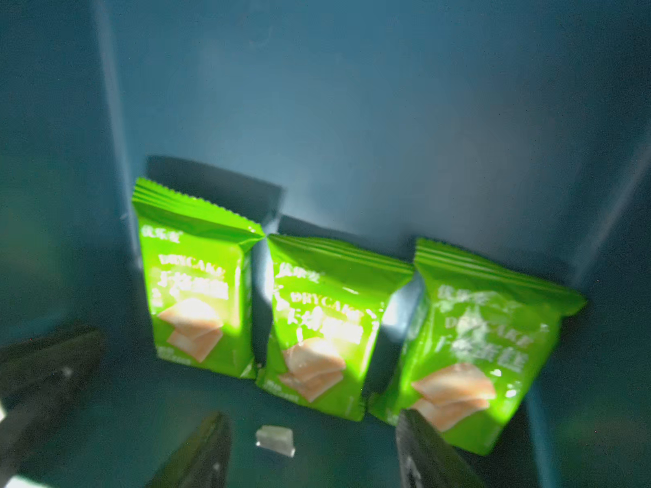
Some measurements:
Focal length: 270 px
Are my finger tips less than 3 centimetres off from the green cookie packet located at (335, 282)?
no
